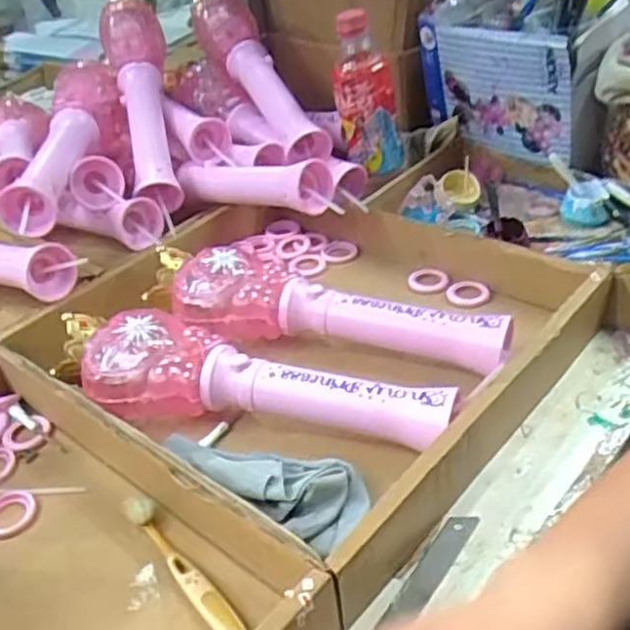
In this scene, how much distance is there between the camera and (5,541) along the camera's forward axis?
1.556 feet

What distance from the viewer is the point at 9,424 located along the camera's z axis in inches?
22.16

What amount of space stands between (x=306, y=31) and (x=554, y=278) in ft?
1.51

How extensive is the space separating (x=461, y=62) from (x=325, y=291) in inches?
13.18

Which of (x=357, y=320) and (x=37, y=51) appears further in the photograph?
(x=37, y=51)

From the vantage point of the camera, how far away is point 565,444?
0.50 meters

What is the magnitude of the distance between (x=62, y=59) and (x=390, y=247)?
86.8 centimetres

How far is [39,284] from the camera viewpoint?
2.038 ft

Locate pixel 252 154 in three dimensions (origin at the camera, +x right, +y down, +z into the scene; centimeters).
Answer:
(-6.6, -16.9, 75.5)

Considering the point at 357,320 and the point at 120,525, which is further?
the point at 357,320

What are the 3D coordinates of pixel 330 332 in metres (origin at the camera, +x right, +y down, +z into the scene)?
(0.012, 0.014, 0.589)

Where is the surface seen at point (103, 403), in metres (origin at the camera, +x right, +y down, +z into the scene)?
(-0.158, 0.066, 0.532)

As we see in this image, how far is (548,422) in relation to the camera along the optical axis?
0.52m

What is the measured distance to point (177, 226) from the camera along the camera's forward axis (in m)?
0.71

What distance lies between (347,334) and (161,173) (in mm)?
267

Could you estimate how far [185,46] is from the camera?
1.23 m

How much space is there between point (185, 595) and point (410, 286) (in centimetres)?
35.5

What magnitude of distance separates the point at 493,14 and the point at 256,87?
0.894 ft

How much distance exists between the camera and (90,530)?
0.47 metres

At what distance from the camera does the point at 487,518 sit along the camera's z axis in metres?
0.46

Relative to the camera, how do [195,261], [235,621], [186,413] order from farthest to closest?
[195,261], [186,413], [235,621]

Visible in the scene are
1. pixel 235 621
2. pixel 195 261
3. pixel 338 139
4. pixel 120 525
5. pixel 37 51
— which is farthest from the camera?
pixel 37 51

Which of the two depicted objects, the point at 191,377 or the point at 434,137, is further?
the point at 434,137
